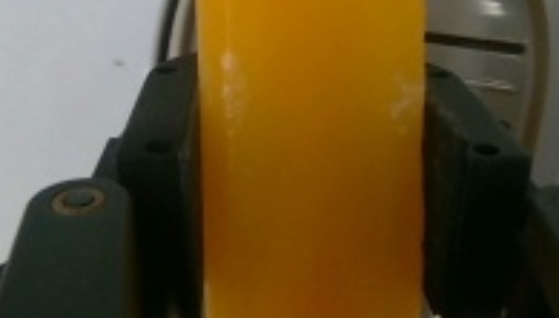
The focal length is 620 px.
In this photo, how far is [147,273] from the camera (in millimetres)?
86

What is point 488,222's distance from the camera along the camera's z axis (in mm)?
84

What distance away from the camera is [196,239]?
0.281ft

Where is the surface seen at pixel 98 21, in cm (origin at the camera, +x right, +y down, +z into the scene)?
(-5.5, -4.2, 18.5)

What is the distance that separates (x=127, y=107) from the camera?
18.8 centimetres

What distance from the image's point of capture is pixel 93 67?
0.188 meters

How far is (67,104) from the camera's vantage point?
192 millimetres

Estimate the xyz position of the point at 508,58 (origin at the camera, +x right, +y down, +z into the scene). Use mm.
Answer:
(42, -19, 115)

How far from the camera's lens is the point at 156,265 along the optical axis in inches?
3.38

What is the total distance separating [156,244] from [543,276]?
0.049 metres

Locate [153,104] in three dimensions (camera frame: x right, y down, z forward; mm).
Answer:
(-20, -9, 97)

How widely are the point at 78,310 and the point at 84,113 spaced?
14.1cm

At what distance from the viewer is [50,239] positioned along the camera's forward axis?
0.227 feet

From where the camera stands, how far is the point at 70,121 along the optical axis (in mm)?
193

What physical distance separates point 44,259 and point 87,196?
0.046ft
